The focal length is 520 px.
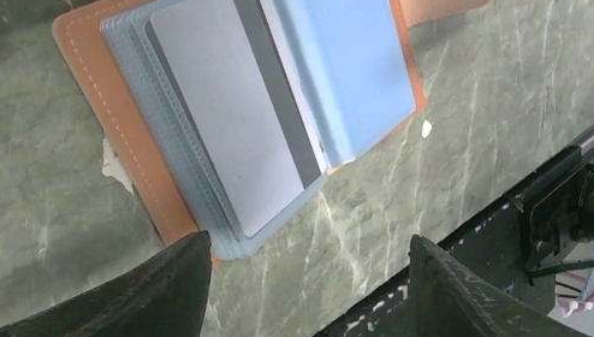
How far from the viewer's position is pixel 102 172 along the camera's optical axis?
0.594 ft

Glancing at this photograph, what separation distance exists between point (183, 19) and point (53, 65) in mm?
43

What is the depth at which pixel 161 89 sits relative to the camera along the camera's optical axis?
17.1 centimetres

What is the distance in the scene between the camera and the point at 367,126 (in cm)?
24.6

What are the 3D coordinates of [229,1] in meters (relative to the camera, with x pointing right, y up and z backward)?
(-0.024, 0.059, -0.188)

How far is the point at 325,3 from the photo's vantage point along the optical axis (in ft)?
0.718

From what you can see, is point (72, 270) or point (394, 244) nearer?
point (72, 270)

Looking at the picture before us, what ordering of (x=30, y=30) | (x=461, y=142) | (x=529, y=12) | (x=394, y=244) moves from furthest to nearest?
(x=529, y=12), (x=461, y=142), (x=394, y=244), (x=30, y=30)

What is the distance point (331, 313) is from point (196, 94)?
0.138 meters

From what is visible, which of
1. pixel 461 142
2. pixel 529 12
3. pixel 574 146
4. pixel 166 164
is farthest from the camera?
pixel 574 146

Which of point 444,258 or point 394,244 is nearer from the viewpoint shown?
point 444,258

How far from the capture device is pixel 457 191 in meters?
0.323

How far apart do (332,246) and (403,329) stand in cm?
8.5

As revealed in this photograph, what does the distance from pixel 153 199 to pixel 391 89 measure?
5.07 inches

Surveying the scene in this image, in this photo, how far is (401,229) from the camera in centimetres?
29.1

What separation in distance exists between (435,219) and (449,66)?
3.62 inches

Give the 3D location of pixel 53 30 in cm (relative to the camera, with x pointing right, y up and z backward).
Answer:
(-7.3, 4.1, -16.1)

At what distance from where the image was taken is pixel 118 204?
185 mm

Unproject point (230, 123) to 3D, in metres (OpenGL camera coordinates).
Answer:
(-0.024, 0.016, -0.189)

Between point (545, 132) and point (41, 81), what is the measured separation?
358 millimetres

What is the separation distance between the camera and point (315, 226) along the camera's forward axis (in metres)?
0.247

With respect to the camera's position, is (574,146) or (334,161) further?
(574,146)

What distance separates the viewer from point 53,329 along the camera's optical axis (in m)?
0.082
